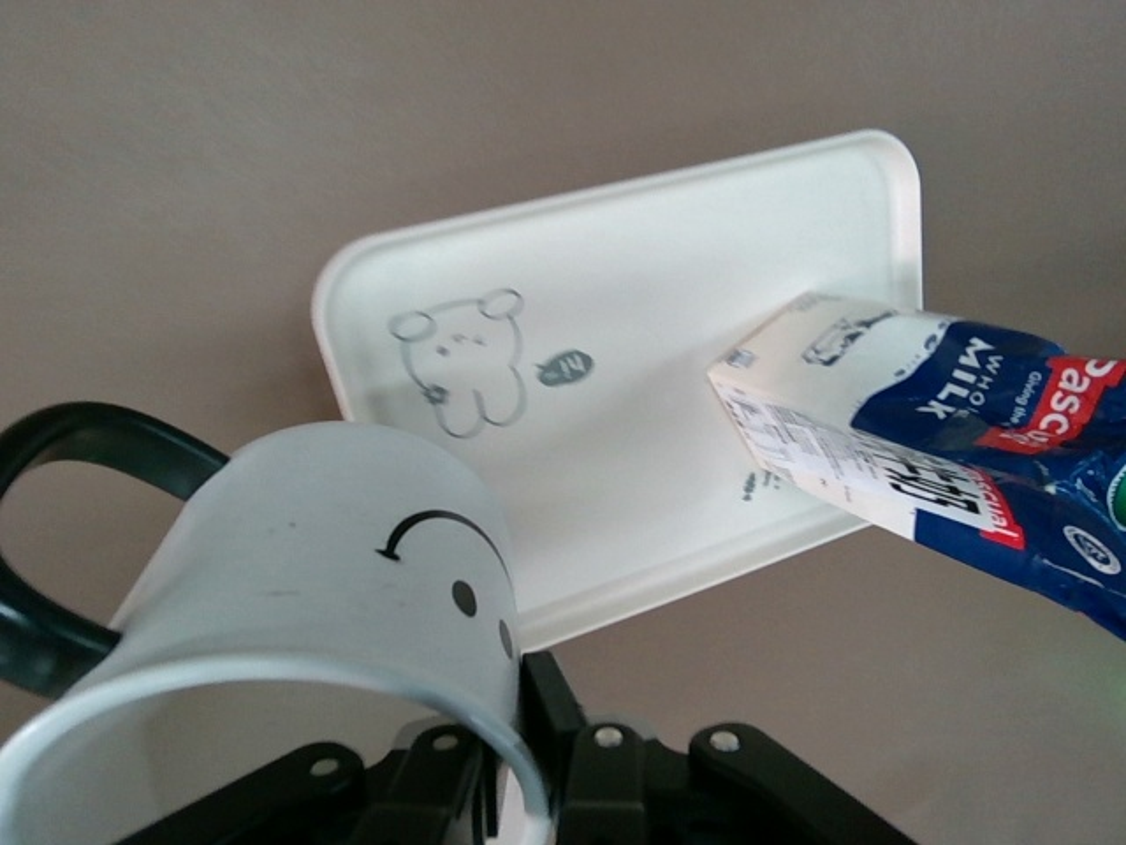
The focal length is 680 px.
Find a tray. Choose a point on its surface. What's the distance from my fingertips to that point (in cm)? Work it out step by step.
Where the fingertips would meet: pixel (525, 688), depth ≈ 16.4 cm
Tray: pixel (706, 264), depth ≈ 33.7 cm
Forward = object depth − fingertip depth = 33.7 − 16.4 = 17.3 cm
Right of the fingertips ≈ 7.8 cm
Down from the fingertips ≈ -14.4 cm
Straight-line distance = √(forward² + right² + down²) = √(17.3² + 7.8² + (-14.4)²) = 23.8 cm
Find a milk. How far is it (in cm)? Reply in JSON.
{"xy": [935, 440], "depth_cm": 23.0}
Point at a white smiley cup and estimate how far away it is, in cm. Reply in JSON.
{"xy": [317, 546], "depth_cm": 12.5}
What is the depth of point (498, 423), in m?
0.327
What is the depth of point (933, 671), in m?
0.476
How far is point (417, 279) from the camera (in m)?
0.297
